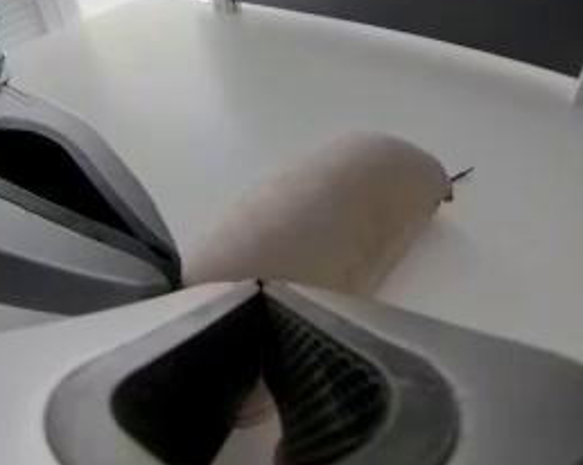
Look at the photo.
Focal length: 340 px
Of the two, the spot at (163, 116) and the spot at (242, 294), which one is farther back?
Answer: the spot at (163, 116)
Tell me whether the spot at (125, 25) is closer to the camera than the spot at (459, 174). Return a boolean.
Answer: false
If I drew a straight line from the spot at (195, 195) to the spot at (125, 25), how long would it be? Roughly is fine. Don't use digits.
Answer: forty-eight centimetres
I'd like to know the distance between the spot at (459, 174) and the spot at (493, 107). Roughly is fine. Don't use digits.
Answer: ten centimetres
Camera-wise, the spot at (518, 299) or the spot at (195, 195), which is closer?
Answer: the spot at (518, 299)
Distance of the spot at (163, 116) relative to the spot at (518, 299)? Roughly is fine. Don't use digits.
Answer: thirty centimetres
